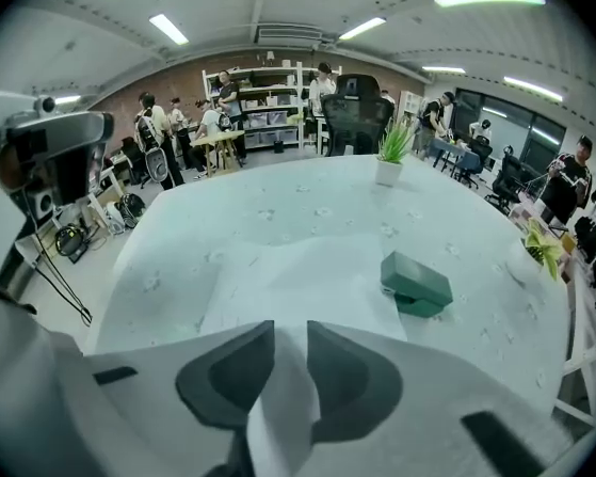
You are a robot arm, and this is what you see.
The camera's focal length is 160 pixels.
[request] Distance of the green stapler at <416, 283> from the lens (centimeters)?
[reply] 9.5 centimeters
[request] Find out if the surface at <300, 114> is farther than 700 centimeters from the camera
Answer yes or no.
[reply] no
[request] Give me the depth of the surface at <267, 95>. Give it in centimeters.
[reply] 295.6 centimeters
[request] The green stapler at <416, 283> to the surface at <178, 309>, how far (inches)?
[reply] 7.5 inches
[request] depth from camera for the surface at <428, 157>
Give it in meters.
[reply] 2.604 meters
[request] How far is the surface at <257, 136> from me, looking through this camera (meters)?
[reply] 3.388 meters
